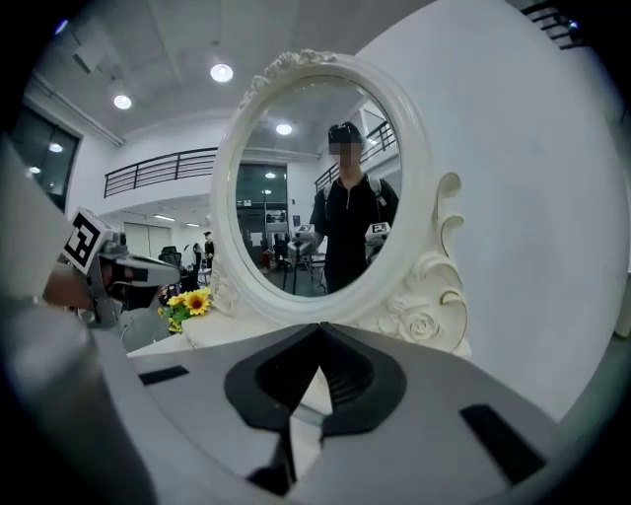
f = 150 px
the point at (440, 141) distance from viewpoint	15.3 cm.
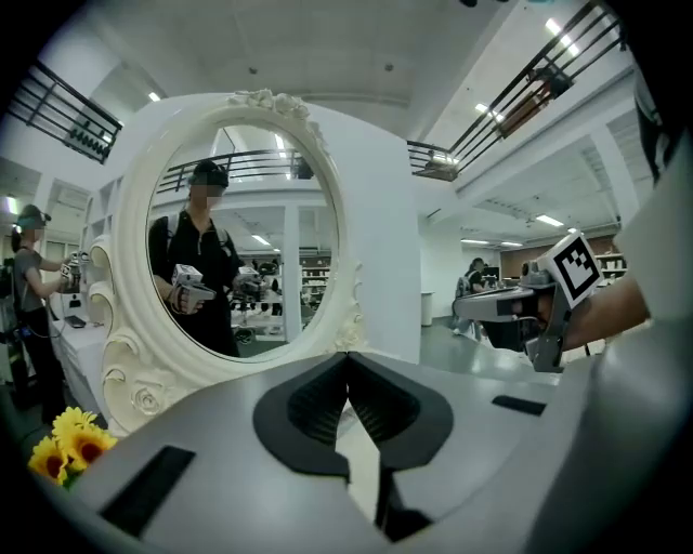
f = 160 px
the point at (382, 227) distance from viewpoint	82.9 cm.
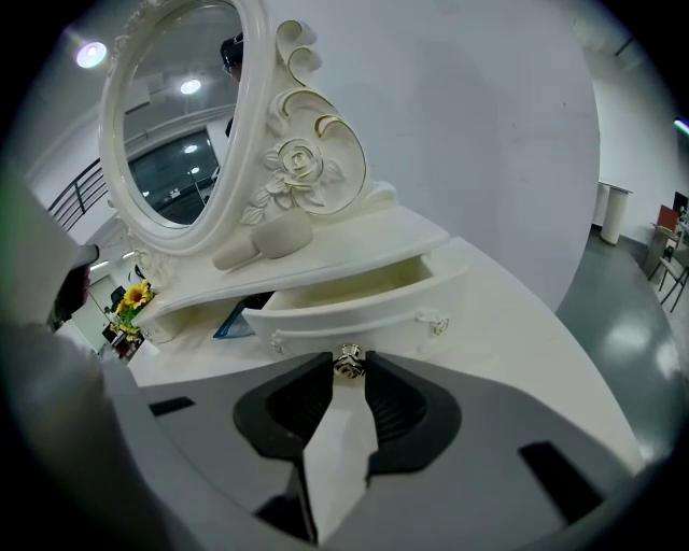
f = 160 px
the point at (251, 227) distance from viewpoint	24.5 cm.
